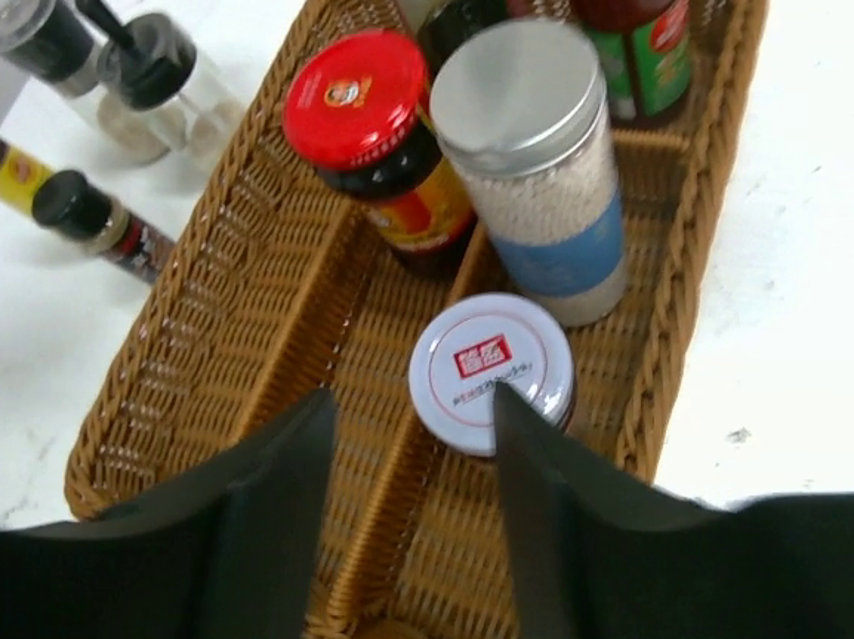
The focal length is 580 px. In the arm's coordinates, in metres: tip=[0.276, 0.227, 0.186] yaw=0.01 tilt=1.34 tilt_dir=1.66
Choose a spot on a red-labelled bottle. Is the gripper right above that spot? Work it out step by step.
Red-labelled bottle: at (631, 6)
Going straight down, the gripper lands at: (483, 453)
Offset right in the picture: about 0.081 m
Offset up in the picture: about 0.191 m
Picture right, in the arm's axes = (cos(yaw), sin(yaw)) = (cos(0.01), sin(0.01)) = (1.000, 0.010)
Picture up, in the arm's axes = (-sin(yaw), cos(yaw)) = (-0.010, 1.000)
Move = offset right * picture right + offset up * picture up = 0.081 * (1.000, 0.010) + 0.191 * (-0.010, 1.000) = (0.079, 0.192) m
New position = tip + move = (0.276, 0.227) + (0.079, 0.192) = (0.355, 0.419) m
Length of the move = sqrt(0.079^2 + 0.192^2) = 0.208 m
Lined up (within 0.02 m)? 0.208 >= 0.02, so no
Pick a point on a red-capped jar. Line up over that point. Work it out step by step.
Red-capped jar: at (358, 99)
Going straight down, the gripper lands at: (483, 453)
Offset right in the picture: about -0.033 m
Offset up in the picture: about 0.138 m
Picture right, in the arm's axes = (cos(yaw), sin(yaw)) = (cos(0.01), sin(0.01)) = (1.000, 0.010)
Picture up, in the arm's axes = (-sin(yaw), cos(yaw)) = (-0.010, 1.000)
Move = offset right * picture right + offset up * picture up = -0.033 * (1.000, 0.010) + 0.138 * (-0.010, 1.000) = (-0.034, 0.138) m
New position = tip + move = (0.276, 0.227) + (-0.034, 0.138) = (0.242, 0.365) m
Length of the move = sqrt((-0.034)^2 + 0.138^2) = 0.142 m
Lined up before the move (within 0.02 m)? 0.142 >= 0.02, so no
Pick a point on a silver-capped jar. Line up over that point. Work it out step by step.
Silver-capped jar: at (520, 96)
Going straight down, the gripper lands at: (483, 453)
Offset right in the picture: about 0.034 m
Offset up in the picture: about 0.102 m
Picture right, in the arm's axes = (cos(yaw), sin(yaw)) = (cos(0.01), sin(0.01)) = (1.000, 0.010)
Picture up, in the arm's axes = (-sin(yaw), cos(yaw)) = (-0.010, 1.000)
Move = offset right * picture right + offset up * picture up = 0.034 * (1.000, 0.010) + 0.102 * (-0.010, 1.000) = (0.033, 0.102) m
New position = tip + move = (0.276, 0.227) + (0.033, 0.102) = (0.309, 0.329) m
Length of the move = sqrt(0.033^2 + 0.102^2) = 0.107 m
Lined up before the move (within 0.02 m)? 0.107 >= 0.02, so no
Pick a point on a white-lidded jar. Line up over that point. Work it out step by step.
White-lidded jar: at (490, 339)
Going straight down, the gripper lands at: (483, 453)
Offset right in the picture: about 0.005 m
Offset up in the picture: about 0.042 m
Picture right, in the arm's axes = (cos(yaw), sin(yaw)) = (cos(0.01), sin(0.01)) = (1.000, 0.010)
Picture up, in the arm's axes = (-sin(yaw), cos(yaw)) = (-0.010, 1.000)
Move = offset right * picture right + offset up * picture up = 0.005 * (1.000, 0.010) + 0.042 * (-0.010, 1.000) = (0.005, 0.042) m
New position = tip + move = (0.276, 0.227) + (0.005, 0.042) = (0.281, 0.269) m
Length of the move = sqrt(0.005^2 + 0.042^2) = 0.042 m
Lined up before the move (within 0.02 m)? 0.042 >= 0.02, so no
